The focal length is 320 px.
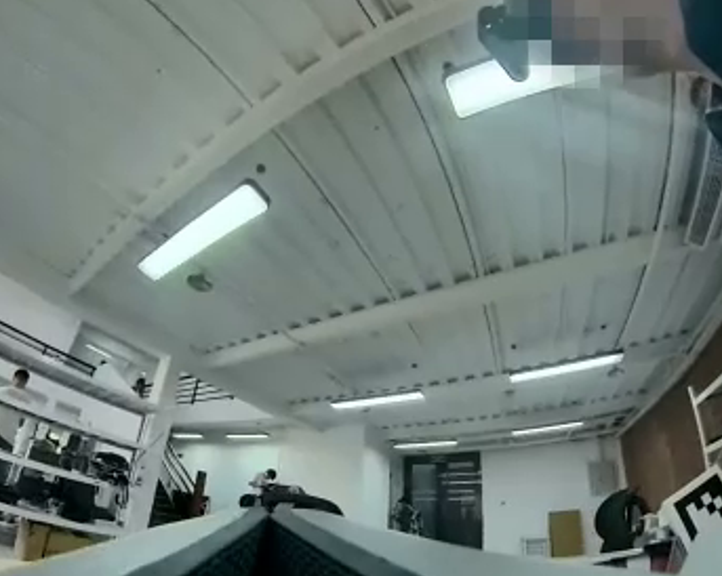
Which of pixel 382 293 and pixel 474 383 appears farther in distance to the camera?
pixel 474 383

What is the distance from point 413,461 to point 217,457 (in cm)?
463.5

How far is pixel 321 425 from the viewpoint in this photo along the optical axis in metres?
5.647

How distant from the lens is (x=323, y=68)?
53.62 inches

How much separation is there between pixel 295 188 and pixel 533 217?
1.600 metres

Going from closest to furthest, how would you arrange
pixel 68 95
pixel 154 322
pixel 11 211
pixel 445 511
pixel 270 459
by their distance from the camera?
pixel 68 95
pixel 11 211
pixel 154 322
pixel 270 459
pixel 445 511

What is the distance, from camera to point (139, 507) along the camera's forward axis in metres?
1.959

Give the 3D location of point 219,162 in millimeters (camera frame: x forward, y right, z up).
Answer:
(1603, -719, 711)

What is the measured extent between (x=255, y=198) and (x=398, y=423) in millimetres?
5626

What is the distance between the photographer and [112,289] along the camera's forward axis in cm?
259.9

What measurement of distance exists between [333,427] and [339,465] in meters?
0.732

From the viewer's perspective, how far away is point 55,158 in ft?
4.906

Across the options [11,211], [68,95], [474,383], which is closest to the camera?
[68,95]

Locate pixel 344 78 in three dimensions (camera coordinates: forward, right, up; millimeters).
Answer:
(1355, -28, 926)

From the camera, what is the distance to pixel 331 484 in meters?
4.981

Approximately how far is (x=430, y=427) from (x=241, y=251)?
17.540 ft

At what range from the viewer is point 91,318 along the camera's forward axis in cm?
252.5

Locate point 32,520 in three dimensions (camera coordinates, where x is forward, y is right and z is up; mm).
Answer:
(1112, -2354, -1688)

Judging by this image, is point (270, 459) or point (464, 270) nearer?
point (464, 270)

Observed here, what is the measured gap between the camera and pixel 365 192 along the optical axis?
206.5 cm

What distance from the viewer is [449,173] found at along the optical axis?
1.980 m

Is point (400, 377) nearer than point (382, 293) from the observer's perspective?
No

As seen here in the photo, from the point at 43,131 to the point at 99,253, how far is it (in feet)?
3.515
